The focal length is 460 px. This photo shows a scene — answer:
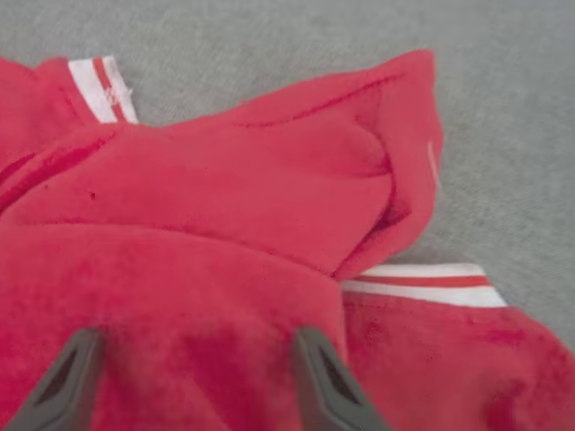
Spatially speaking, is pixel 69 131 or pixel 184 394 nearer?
pixel 184 394

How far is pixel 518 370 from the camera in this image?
14.3 centimetres

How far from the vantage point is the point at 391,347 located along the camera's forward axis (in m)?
0.143

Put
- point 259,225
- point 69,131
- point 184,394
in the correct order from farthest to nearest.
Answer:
point 69,131 > point 259,225 > point 184,394

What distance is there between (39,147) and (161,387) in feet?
0.299

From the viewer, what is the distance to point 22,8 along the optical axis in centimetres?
18.8

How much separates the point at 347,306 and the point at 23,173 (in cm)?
10.8

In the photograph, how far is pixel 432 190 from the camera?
6.18 inches

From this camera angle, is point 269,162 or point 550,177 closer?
point 269,162

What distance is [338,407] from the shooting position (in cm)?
8.4

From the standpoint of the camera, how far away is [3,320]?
0.111 metres

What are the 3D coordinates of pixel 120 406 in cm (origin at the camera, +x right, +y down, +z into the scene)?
(-4.0, 4.7, 10.6)

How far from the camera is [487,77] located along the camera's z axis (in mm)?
210

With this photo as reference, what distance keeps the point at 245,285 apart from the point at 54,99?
10.2 centimetres

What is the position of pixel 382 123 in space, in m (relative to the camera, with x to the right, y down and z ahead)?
(0.029, -0.029, 0.162)

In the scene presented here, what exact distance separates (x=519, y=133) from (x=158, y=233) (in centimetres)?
14.9

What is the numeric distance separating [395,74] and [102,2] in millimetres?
124

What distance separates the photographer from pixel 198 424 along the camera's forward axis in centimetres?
10.6

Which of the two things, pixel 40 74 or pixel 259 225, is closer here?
pixel 259 225

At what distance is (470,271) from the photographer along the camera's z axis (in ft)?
0.564

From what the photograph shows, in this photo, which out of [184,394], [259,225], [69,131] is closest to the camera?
[184,394]

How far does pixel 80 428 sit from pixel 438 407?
100mm

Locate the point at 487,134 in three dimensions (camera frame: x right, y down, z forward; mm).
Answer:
(74, -30, 199)
